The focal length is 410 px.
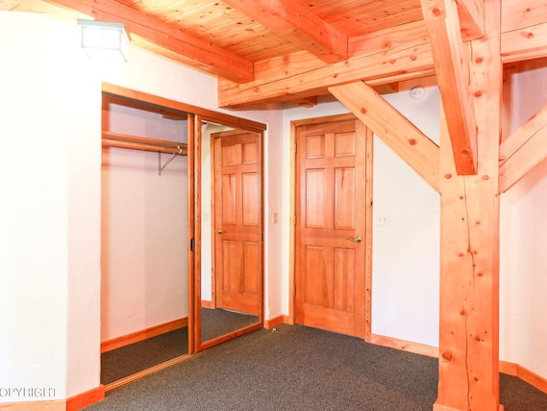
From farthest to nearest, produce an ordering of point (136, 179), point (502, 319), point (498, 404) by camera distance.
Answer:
point (136, 179) → point (502, 319) → point (498, 404)

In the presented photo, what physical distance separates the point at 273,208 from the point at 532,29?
258 cm

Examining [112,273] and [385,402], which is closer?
[385,402]

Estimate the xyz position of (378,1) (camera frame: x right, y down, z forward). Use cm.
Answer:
(59, -115, 231)

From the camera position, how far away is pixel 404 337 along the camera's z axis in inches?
138

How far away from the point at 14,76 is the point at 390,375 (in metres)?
3.15

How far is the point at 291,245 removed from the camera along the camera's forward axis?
13.7 feet

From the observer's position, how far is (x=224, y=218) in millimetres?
3940

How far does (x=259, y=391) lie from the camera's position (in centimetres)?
268

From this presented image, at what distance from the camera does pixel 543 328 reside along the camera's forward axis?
9.21 ft

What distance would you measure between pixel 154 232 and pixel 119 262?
438 mm

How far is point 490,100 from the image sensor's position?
2205mm

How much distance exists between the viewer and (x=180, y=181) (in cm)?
404

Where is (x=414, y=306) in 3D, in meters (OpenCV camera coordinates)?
(1.18, 0.85, 3.45)

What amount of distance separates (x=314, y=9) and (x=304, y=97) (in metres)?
0.98

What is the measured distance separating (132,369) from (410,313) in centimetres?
229

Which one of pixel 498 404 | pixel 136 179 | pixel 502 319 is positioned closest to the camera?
pixel 498 404

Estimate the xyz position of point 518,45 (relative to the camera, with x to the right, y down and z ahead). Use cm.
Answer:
(129, -84, 218)

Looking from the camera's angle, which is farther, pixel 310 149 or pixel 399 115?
pixel 310 149

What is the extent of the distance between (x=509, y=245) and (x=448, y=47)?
1911 mm

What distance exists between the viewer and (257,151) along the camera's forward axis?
13.1 feet

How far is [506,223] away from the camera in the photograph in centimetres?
305

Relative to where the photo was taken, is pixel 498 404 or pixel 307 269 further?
pixel 307 269
